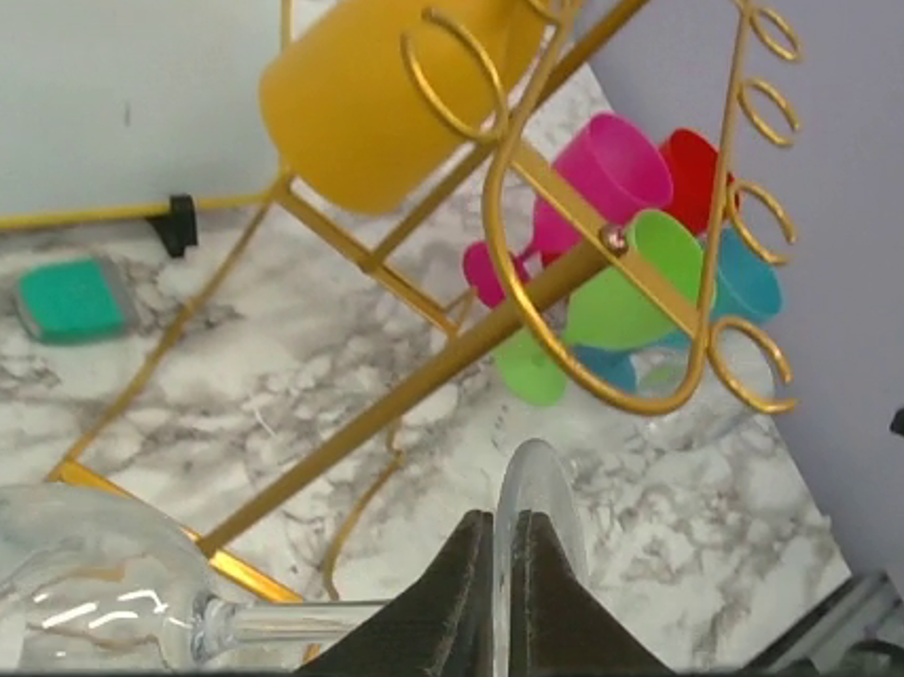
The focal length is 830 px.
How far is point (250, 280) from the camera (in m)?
0.548
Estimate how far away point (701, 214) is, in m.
0.670
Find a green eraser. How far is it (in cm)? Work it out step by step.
Pixel: (70, 303)
Endpoints: (68, 264), (81, 341)
Apparent span = √((81 − 68)² + (341 − 264)²) = 78 px
True span ≈ 4.4 cm
Distance from the camera = focal length × true span / apparent span = 830 × 4.4 / 78 = 46.8 cm
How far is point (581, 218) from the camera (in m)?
0.221
